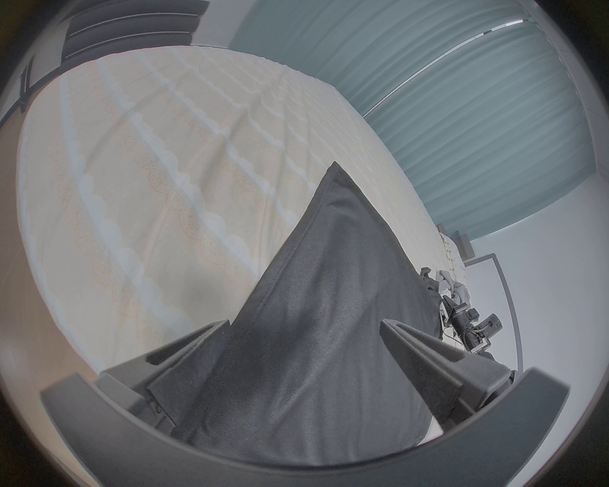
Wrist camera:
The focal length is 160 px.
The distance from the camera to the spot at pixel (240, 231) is 0.147 m.
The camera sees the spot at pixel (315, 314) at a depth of 0.155 m.
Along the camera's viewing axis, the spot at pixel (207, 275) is 0.116 m out.
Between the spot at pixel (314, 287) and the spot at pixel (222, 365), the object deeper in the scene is the spot at pixel (314, 287).
